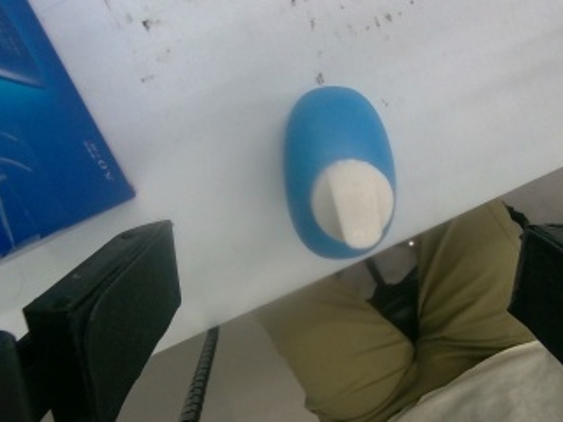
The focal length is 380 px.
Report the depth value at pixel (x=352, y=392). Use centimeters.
51.0 centimeters

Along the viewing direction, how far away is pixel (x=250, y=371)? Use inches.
42.6 inches

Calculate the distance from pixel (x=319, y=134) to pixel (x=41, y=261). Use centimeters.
30.4 centimeters

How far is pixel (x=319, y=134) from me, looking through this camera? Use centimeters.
16.9 centimeters

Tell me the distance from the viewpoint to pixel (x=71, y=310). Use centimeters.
6.2 centimeters

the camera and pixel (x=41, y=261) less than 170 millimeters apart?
no

